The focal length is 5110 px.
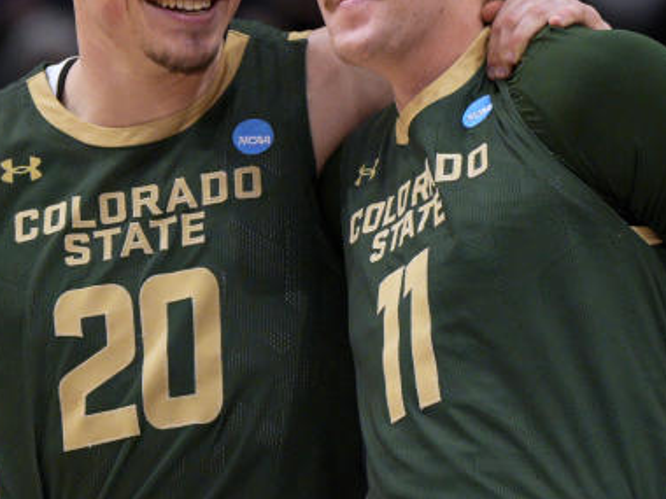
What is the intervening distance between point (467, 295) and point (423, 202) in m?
0.30

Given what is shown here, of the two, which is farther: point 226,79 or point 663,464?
point 226,79

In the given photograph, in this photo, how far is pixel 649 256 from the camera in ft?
26.4

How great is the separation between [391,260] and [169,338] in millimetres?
730

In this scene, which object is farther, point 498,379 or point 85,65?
point 85,65

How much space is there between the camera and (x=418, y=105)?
8555 mm

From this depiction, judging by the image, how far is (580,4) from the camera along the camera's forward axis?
843 centimetres

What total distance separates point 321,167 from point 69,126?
48 cm

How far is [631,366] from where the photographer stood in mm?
7875

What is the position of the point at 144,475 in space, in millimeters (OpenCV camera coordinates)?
(-329, 395, 8921)

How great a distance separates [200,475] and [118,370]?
0.82 feet

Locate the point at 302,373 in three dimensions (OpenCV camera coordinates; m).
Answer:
(-0.05, 0.22, 8.93)

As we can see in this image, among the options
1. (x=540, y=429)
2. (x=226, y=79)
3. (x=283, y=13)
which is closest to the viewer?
(x=540, y=429)

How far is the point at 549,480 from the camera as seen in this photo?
7777 millimetres

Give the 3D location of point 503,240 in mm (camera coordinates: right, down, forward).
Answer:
(268, -14, 8001)

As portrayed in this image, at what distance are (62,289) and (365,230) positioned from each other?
0.75 meters

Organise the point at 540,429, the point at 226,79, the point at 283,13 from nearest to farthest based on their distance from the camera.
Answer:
the point at 540,429 → the point at 226,79 → the point at 283,13

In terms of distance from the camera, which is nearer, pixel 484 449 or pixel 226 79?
pixel 484 449

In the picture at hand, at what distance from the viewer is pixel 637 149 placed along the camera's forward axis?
795cm

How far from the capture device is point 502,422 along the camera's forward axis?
7870 millimetres

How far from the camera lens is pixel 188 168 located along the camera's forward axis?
30.0 feet

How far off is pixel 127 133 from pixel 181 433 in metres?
0.64

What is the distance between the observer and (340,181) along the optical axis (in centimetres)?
905
